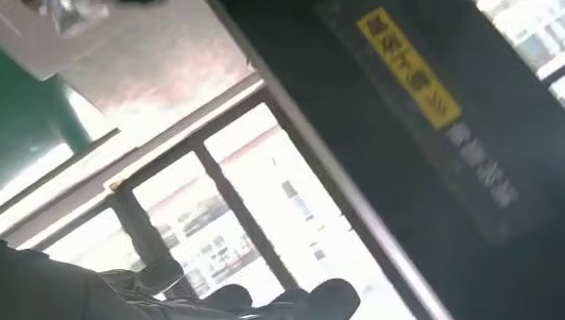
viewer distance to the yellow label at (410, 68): 25.7 centimetres
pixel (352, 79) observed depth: 26.0 centimetres
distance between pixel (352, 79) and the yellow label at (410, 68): 3.1 centimetres
